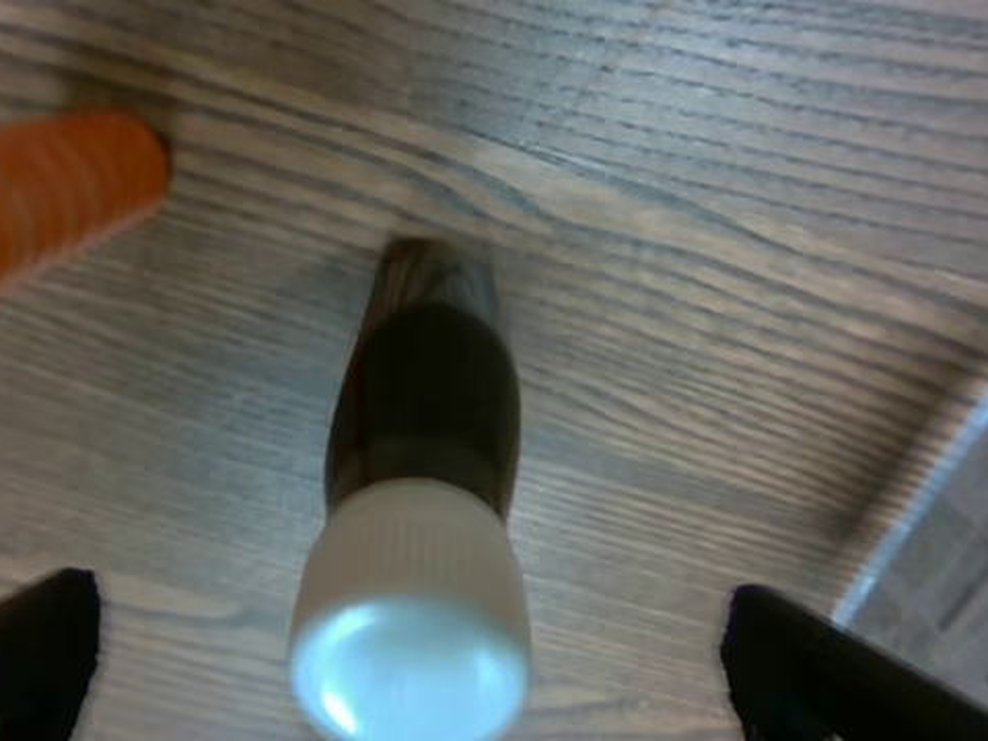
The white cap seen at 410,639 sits 2 cm from the gripper's fingertips.
